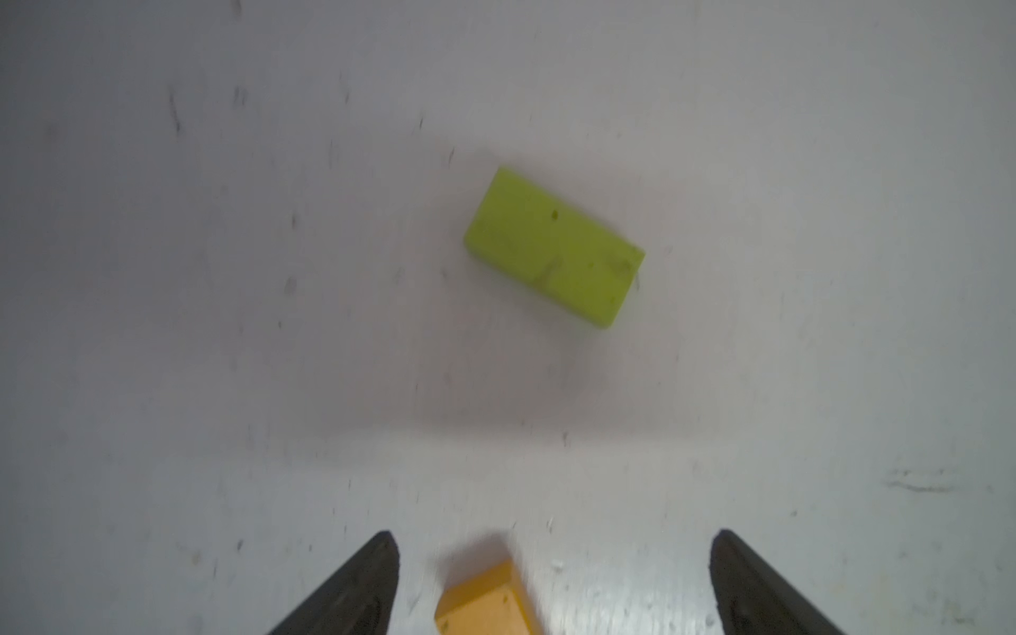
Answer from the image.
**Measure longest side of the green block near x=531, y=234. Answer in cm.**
5.9 centimeters or so.

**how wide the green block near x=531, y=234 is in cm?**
Around 3.1 centimeters, I'd say.

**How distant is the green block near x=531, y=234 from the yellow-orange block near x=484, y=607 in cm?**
Best guess: 12.5 centimeters.

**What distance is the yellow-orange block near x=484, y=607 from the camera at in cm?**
Around 12.6 centimeters.

